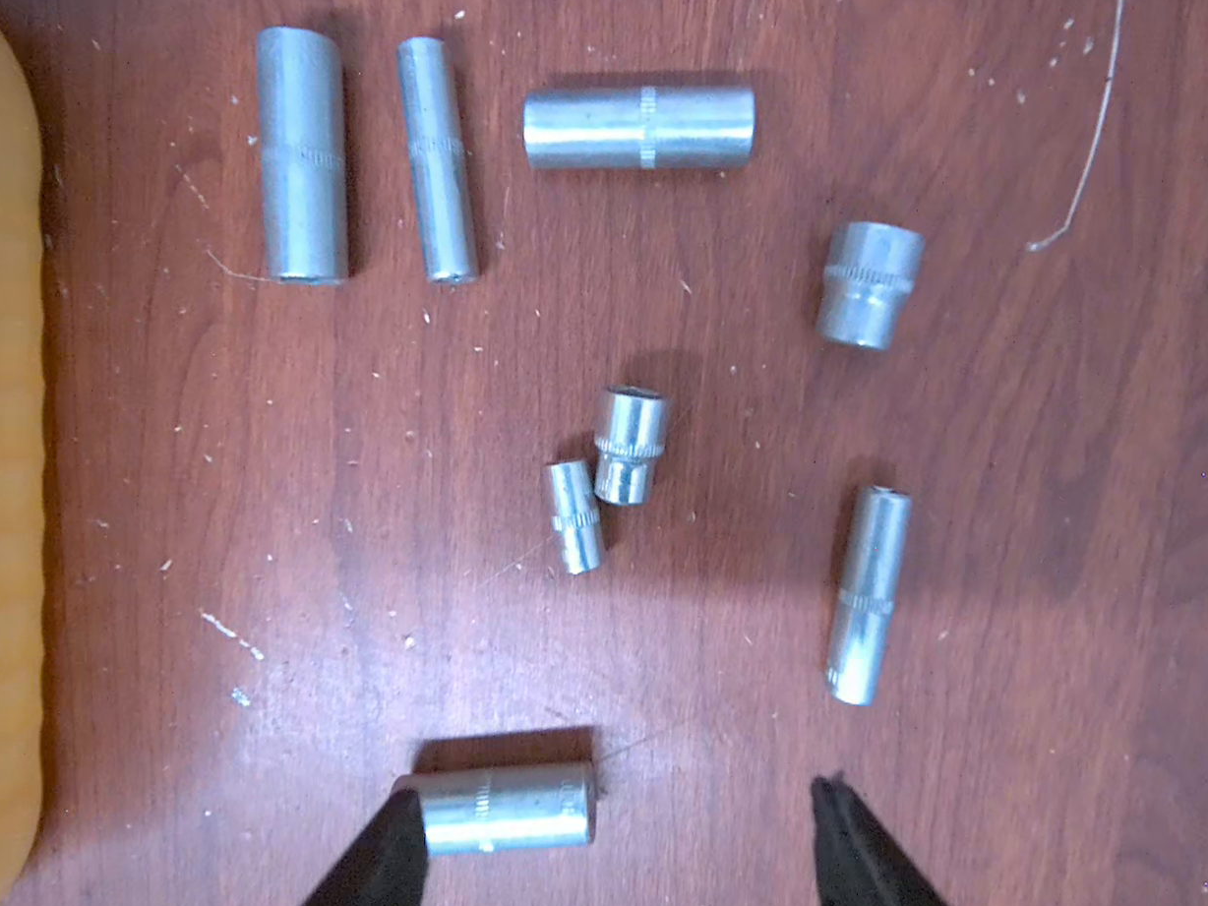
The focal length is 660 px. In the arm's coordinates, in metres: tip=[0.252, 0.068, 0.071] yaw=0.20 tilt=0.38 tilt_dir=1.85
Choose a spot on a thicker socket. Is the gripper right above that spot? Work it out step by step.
Thicker socket: pixel (504, 809)
Where the gripper would land: (646, 655)
Offset right in the image ≈ -0.032 m
Offset up in the image ≈ -0.029 m
Image right, in the arm's axes = (cos(yaw), sin(yaw)) = (cos(0.20), sin(0.20)) = (0.980, 0.199)
Image up, in the arm's axes = (-sin(yaw), cos(yaw)) = (-0.199, 0.980)
Move = offset right * image right + offset up * image up = -0.032 * (0.980, 0.199) + (-0.029) * (-0.199, 0.980) = (-0.026, -0.035) m
New position = tip + move = (0.252, 0.068) + (-0.026, -0.035) = (0.226, 0.033) m
Length of the move = sqrt((-0.026)^2 + (-0.035)^2) = 0.044 m
Lined up (within 0.02 m)? 0.044 >= 0.02, so no
